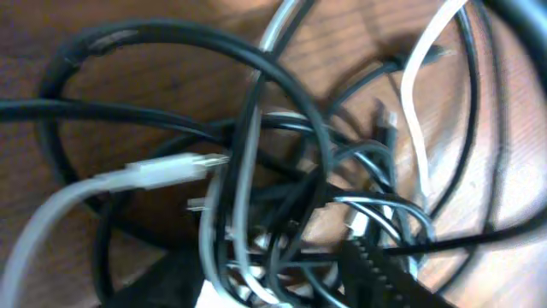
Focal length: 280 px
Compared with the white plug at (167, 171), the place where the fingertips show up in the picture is lower.
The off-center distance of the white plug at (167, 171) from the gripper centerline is 1.3in left.
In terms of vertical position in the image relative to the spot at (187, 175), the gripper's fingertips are further down.
